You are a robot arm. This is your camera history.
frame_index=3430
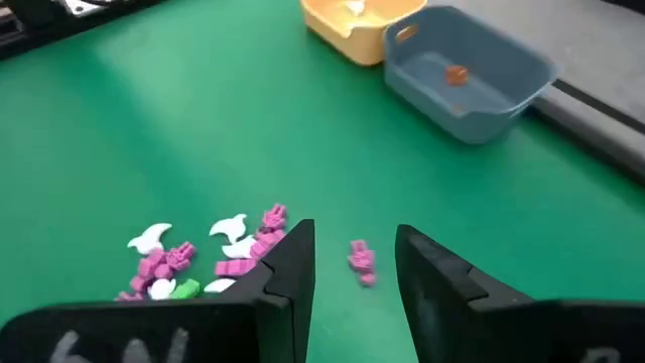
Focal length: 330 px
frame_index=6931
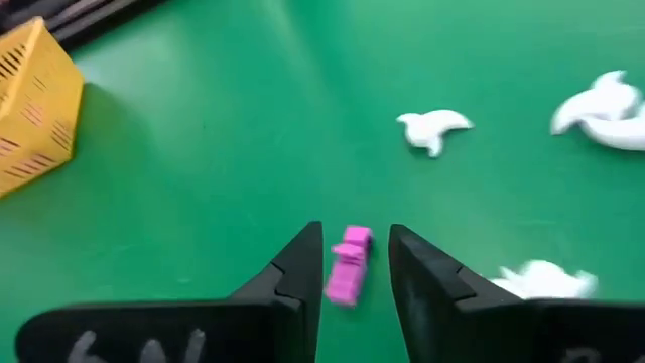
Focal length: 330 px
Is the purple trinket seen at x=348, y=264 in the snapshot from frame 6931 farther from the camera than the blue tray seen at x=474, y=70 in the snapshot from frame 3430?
No.
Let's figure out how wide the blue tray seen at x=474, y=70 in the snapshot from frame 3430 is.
112 mm.
